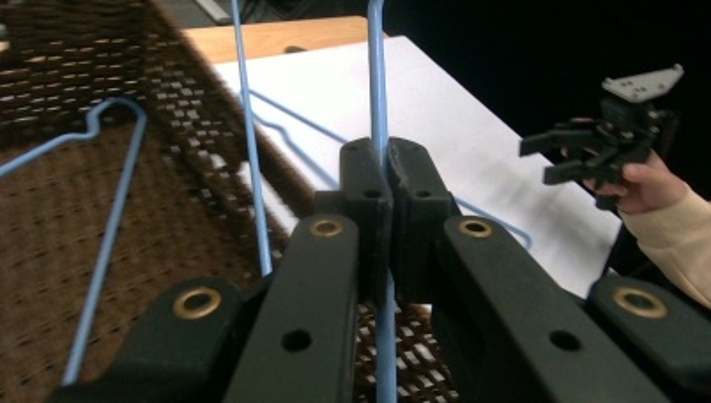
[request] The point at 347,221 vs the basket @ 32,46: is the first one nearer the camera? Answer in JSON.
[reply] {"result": true}
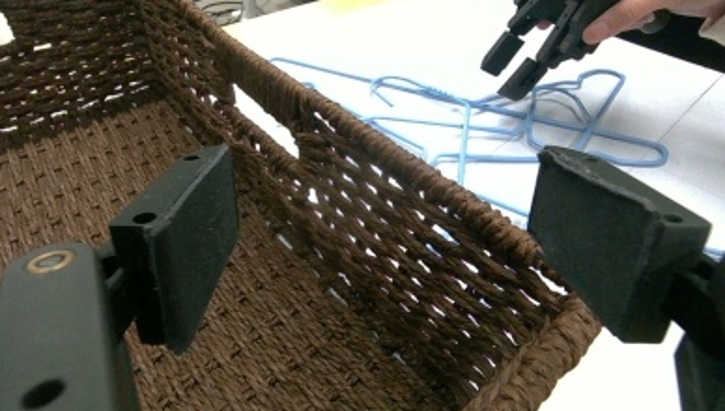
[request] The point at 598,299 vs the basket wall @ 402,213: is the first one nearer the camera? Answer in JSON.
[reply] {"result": true}
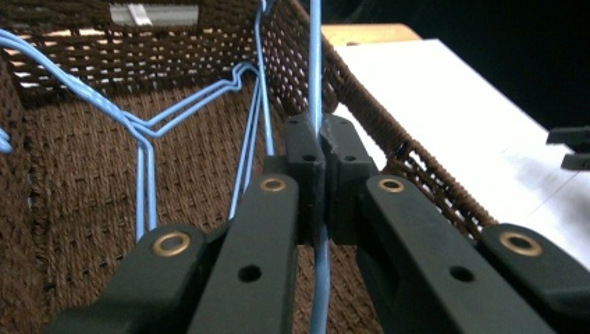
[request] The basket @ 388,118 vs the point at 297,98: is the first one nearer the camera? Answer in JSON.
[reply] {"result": true}
